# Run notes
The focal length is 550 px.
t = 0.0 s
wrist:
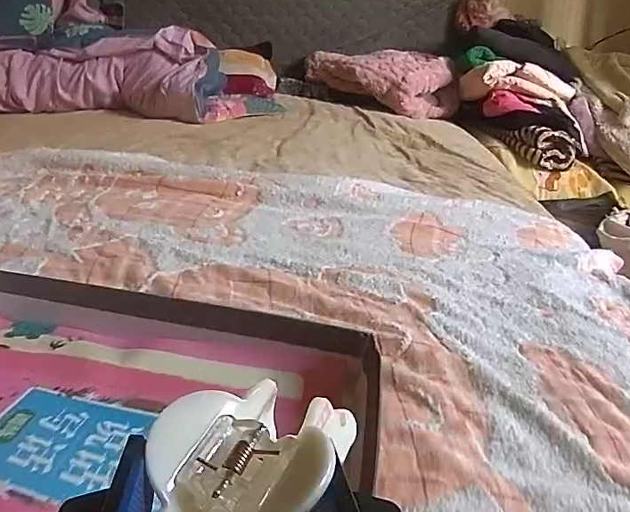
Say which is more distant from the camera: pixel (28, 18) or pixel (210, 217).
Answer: Pixel (28, 18)
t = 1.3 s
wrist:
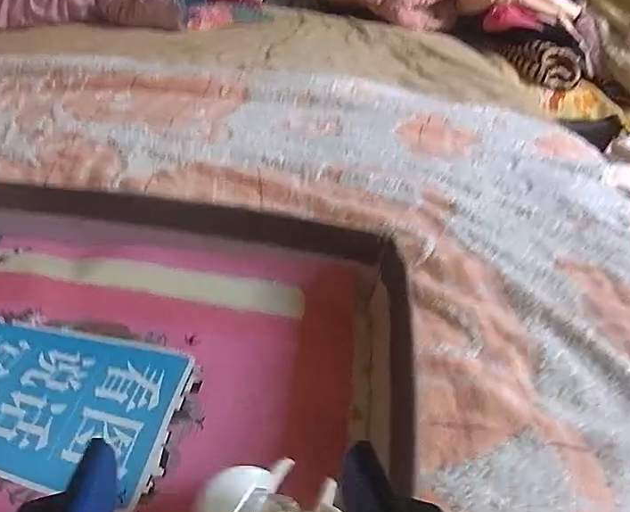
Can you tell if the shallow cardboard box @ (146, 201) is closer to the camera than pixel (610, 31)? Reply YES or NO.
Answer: YES
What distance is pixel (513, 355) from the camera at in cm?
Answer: 26.2 cm
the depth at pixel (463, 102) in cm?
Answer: 75.6 cm
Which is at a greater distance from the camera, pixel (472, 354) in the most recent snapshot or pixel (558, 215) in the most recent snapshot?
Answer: Pixel (558, 215) in the most recent snapshot
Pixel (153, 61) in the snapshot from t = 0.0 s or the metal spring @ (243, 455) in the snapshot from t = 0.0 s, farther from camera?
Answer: Pixel (153, 61) in the snapshot from t = 0.0 s
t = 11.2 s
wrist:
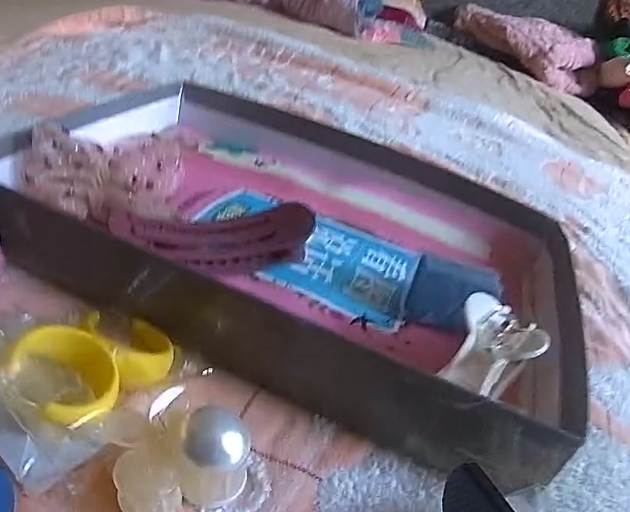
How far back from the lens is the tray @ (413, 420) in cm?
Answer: 18.8 cm
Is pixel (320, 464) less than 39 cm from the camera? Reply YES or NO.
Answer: YES
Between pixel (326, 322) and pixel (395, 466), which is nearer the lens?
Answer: Pixel (395, 466)
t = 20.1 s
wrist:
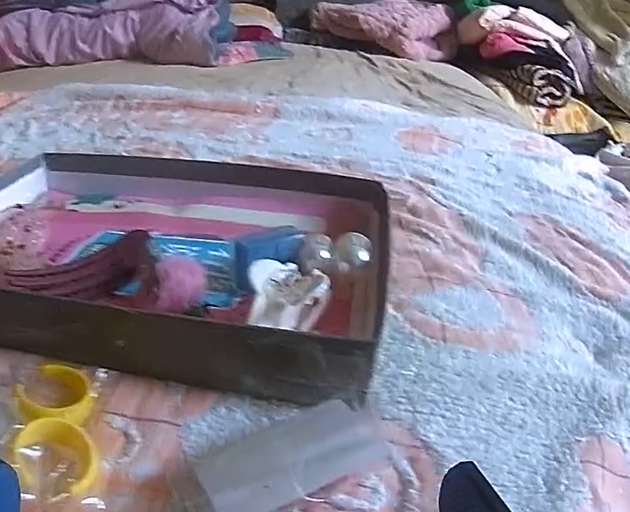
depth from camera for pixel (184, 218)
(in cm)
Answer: 42.1 cm
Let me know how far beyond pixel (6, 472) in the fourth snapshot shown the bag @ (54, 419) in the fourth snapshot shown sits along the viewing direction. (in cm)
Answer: 10.9 cm
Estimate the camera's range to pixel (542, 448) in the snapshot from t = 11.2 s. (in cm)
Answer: 17.3 cm
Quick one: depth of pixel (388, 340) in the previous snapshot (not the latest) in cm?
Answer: 25.1 cm
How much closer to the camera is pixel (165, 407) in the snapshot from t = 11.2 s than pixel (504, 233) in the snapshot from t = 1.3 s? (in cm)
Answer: 20.9 cm
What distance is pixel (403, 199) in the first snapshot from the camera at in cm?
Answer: 78.2 cm
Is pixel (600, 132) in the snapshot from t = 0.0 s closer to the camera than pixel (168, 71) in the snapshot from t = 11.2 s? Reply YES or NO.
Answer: NO
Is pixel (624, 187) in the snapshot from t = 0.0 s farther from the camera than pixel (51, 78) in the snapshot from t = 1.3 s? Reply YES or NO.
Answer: YES
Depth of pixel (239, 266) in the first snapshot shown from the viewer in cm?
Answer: 51.1 cm
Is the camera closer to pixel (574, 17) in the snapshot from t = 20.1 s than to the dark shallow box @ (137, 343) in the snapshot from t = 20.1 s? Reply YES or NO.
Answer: NO
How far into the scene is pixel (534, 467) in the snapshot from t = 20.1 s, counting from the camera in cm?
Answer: 22.3 cm
